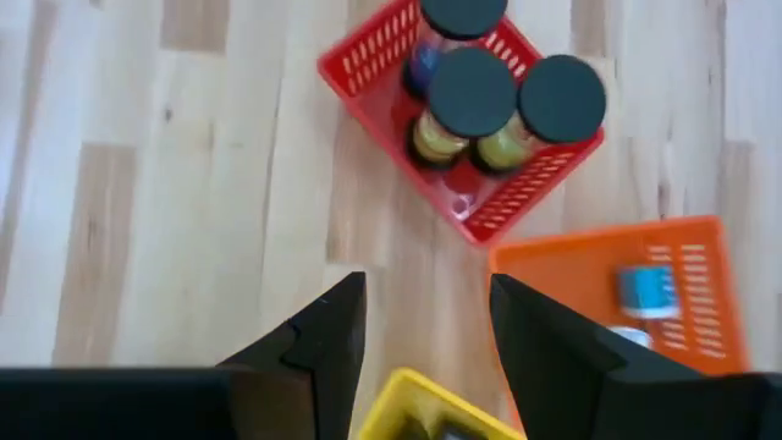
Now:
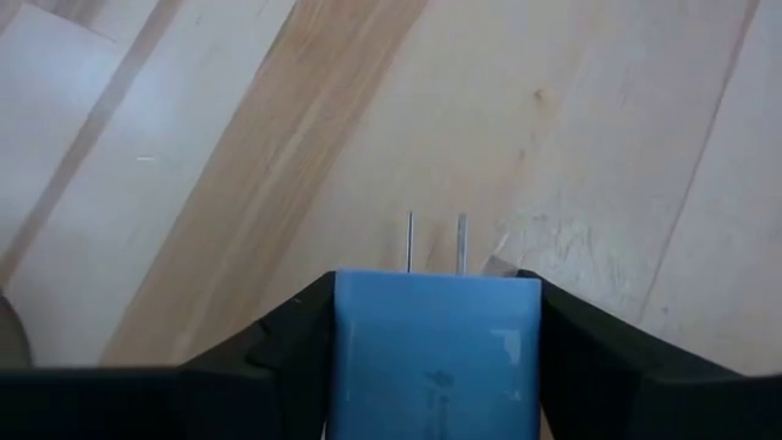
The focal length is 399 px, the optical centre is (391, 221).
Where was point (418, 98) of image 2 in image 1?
[136, 321]
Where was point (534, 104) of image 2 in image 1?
[185, 307]
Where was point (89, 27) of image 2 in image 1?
out of view
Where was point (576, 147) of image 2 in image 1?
[207, 319]
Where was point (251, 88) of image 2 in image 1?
[59, 342]
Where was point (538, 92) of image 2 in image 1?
[185, 301]
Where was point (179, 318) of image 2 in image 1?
out of view
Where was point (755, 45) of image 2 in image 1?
[265, 253]
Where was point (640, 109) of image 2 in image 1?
[228, 294]
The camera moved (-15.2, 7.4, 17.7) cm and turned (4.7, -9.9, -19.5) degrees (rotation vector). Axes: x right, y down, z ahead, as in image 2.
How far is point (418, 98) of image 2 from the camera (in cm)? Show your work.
In image 1: (136, 321)
Lens distortion: small
Without the rotation = (136, 321) rotated by (-4.7, 9.9, 19.5) degrees = (199, 271)
Shift in x = 199 − 418 = -219 px
Pixels from centre = 199 − 391 = -192 px
Depth = (focal length × move right − pixels from centre × move ahead) ÷ shift = (399 × (-15.2) − (-192) × 17.7) ÷ (-219) = (-6064.8 − (-3398.4)) ÷ (-219) = -2666.4 ÷ (-219) = 12.2 cm
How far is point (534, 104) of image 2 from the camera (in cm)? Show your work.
In image 1: (185, 307)
Lens distortion: small
Without the rotation = (185, 307) rotated by (-4.7, 9.9, 19.5) degrees = (242, 275)
Shift in x = 242 − 534 = -292 px
Pixels from centre = 242 − 391 = -149 px
Depth = (focal length × move right − pixels from centre × move ahead) ÷ shift = (399 × (-15.2) − (-149) × 17.7) ÷ (-292) = (-6064.8 − (-2637.3)) ÷ (-292) = -3427.5 ÷ (-292) = 11.7 cm
